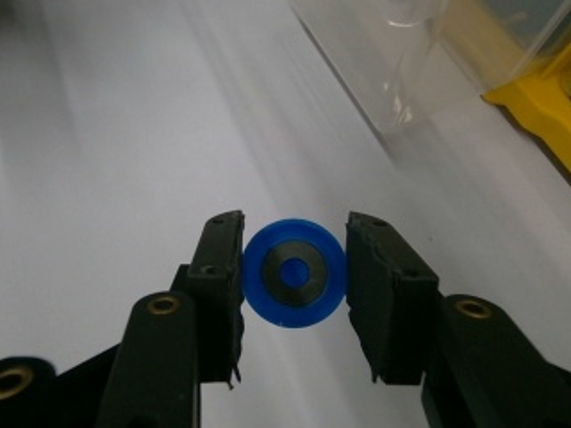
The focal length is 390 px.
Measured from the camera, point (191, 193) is 8 inches away.
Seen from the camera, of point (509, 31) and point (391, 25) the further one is point (391, 25).
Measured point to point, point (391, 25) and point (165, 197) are 7 inches apart.
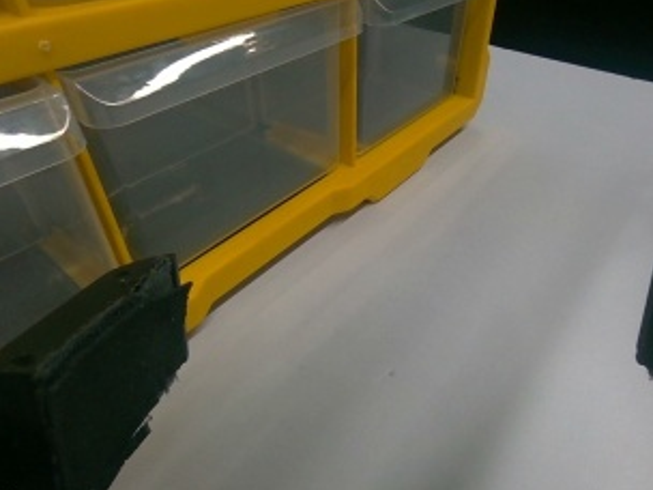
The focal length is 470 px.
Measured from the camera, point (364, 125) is 9 inches away.
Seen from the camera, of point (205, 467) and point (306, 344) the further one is point (306, 344).
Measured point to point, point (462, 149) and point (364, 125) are 4 inches apart.
